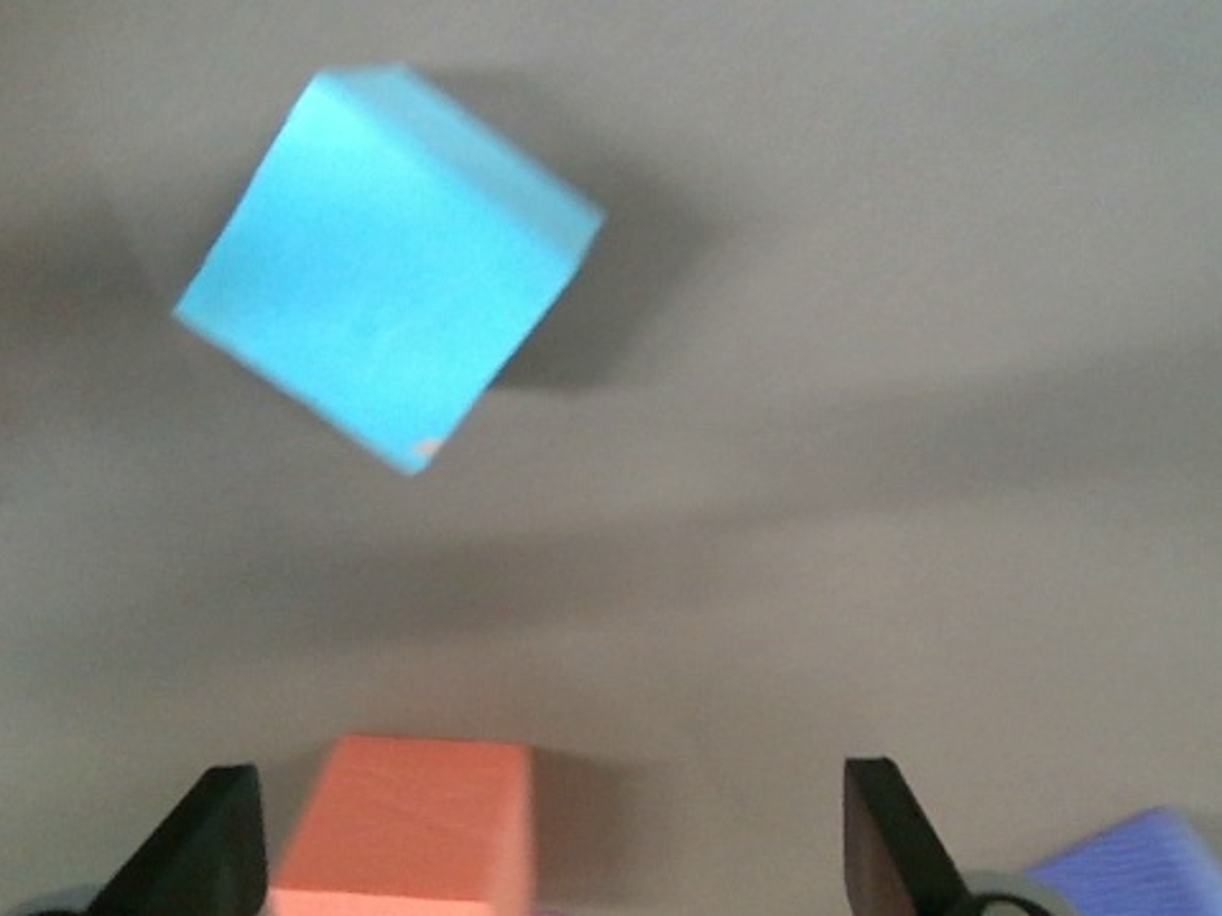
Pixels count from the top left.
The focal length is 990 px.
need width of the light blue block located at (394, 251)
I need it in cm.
roughly 6.0 cm
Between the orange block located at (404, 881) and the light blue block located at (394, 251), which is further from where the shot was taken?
the orange block
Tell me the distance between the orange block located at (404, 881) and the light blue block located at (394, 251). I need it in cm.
roughly 16.8 cm
